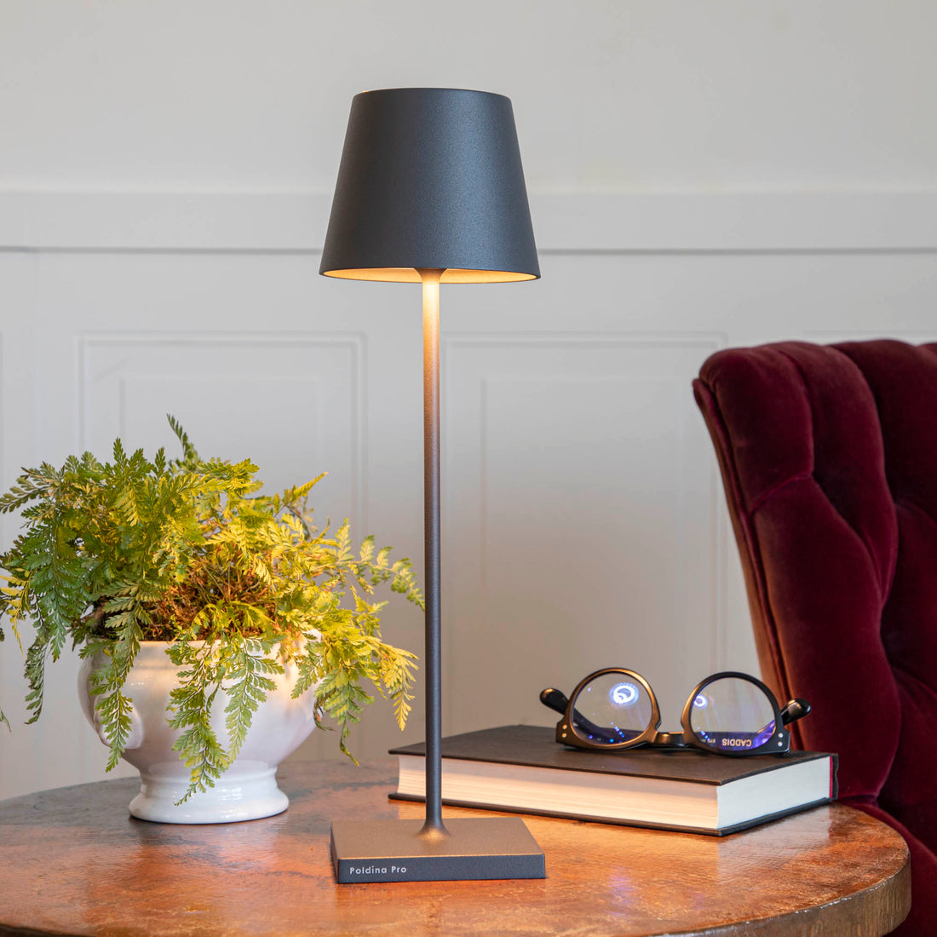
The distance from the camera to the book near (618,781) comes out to 915 mm.
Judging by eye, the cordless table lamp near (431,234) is 835 mm from the camera.
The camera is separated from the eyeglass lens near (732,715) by 968 mm.
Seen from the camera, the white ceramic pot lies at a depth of 920 mm.
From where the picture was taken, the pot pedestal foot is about 928 mm away.
